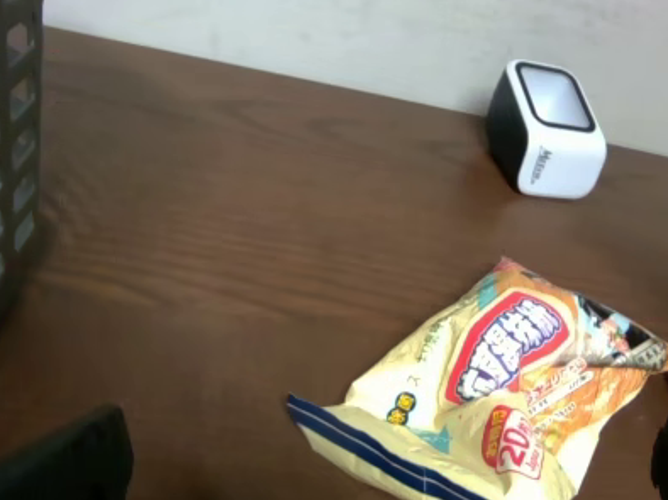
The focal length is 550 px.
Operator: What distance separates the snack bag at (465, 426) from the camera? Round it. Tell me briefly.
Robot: Close to 0.25 meters.
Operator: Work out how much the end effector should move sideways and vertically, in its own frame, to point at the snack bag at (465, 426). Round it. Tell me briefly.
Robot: Move 0.04 meters right and 0.11 meters down.
